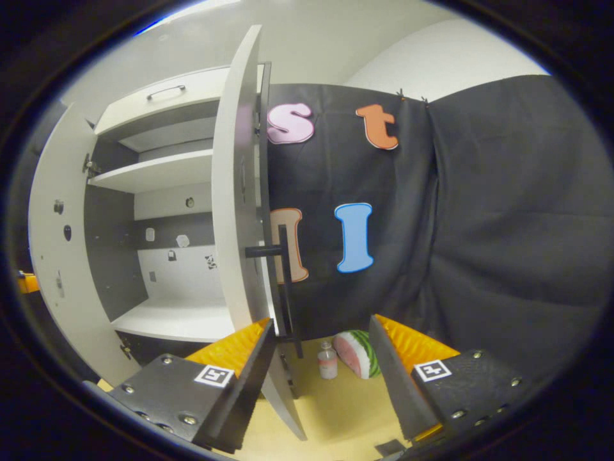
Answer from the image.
pixel column 373, row 313 depth value ... 75.1 cm
nearer of pixel column 481, row 307 and pixel column 344, row 80 ... pixel column 481, row 307
farther object (pixel column 173, row 212 | pixel column 268, row 123) ... pixel column 268, row 123
